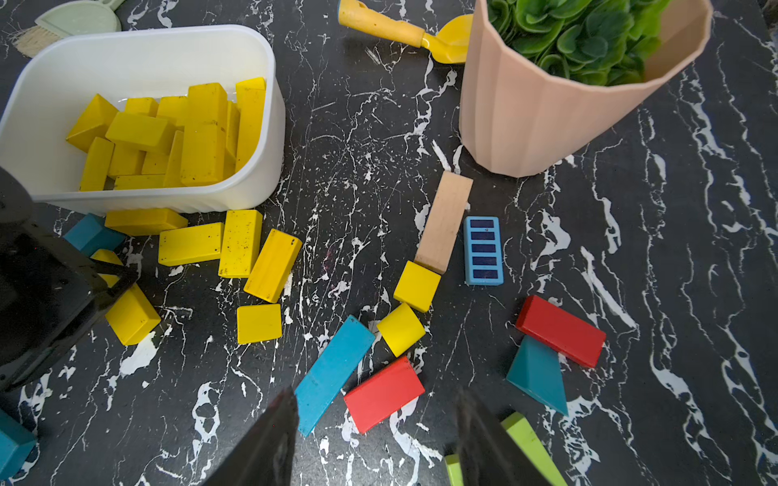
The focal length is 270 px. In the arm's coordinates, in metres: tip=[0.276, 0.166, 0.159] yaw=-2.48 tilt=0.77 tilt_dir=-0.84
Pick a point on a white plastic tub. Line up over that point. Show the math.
White plastic tub: pixel (139, 63)
Where the gripper would land: (388, 364)
Error right in the image ≈ -0.261 m
Error up in the image ≈ 0.273 m
Image right, in the arm's axes = (cos(yaw), sin(yaw)) = (cos(-2.48), sin(-2.48)) = (-0.789, -0.614)
Image up, in the arm's axes = (-sin(yaw), cos(yaw)) = (0.614, -0.789)
Move = error right · image right + error up · image up = -0.261 · (-0.789, -0.614) + 0.273 · (0.614, -0.789) = (0.374, -0.055) m
Target = tip + move = (0.276, 0.166) + (0.374, -0.055) = (0.650, 0.111) m
Length of the move = √(0.374² + (-0.055)²) = 0.378 m
Already lined up (within 0.02 m)? 0.378 ≥ 0.02, so no
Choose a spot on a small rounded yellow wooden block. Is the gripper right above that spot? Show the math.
Small rounded yellow wooden block: pixel (401, 328)
Where the gripper would land: (388, 364)
Error right in the image ≈ 0.011 m
Error up in the image ≈ 0.027 m
Image right, in the arm's axes = (cos(yaw), sin(yaw)) = (cos(-2.48), sin(-2.48)) = (-0.789, -0.614)
Image up, in the arm's axes = (-sin(yaw), cos(yaw)) = (0.614, -0.789)
Move = error right · image right + error up · image up = 0.011 · (-0.789, -0.614) + 0.027 · (0.614, -0.789) = (0.008, -0.028) m
Target = tip + move = (0.276, 0.166) + (0.008, -0.028) = (0.284, 0.138) m
Length of the move = √(0.008² + (-0.028)²) = 0.029 m
Lined up (within 0.02 m)? 0.029 ≥ 0.02, so no
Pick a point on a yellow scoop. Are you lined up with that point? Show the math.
Yellow scoop: pixel (447, 44)
Where the gripper would land: (388, 364)
Error right in the image ≈ 0.067 m
Error up in the image ≈ 0.317 m
Image right, in the arm's axes = (cos(yaw), sin(yaw)) = (cos(-2.48), sin(-2.48)) = (-0.789, -0.614)
Image up, in the arm's axes = (-sin(yaw), cos(yaw)) = (0.614, -0.789)
Move = error right · image right + error up · image up = 0.067 · (-0.789, -0.614) + 0.317 · (0.614, -0.789) = (0.142, -0.291) m
Target = tip + move = (0.276, 0.166) + (0.142, -0.291) = (0.418, -0.125) m
Length of the move = √(0.142² + (-0.291)²) = 0.324 m
Lined up (within 0.02 m)? 0.324 ≥ 0.02, so no
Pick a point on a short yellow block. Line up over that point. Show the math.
Short yellow block: pixel (282, 247)
Where the gripper would land: (388, 364)
Error right in the image ≈ -0.099 m
Error up in the image ≈ 0.093 m
Image right, in the arm's axes = (cos(yaw), sin(yaw)) = (cos(-2.48), sin(-2.48)) = (-0.789, -0.614)
Image up, in the arm's axes = (-sin(yaw), cos(yaw)) = (0.614, -0.789)
Move = error right · image right + error up · image up = -0.099 · (-0.789, -0.614) + 0.093 · (0.614, -0.789) = (0.135, -0.013) m
Target = tip + move = (0.276, 0.166) + (0.135, -0.013) = (0.411, 0.153) m
Length of the move = √(0.135² + (-0.013)²) = 0.136 m
Already lined up (within 0.02 m)? 0.136 ≥ 0.02, so no
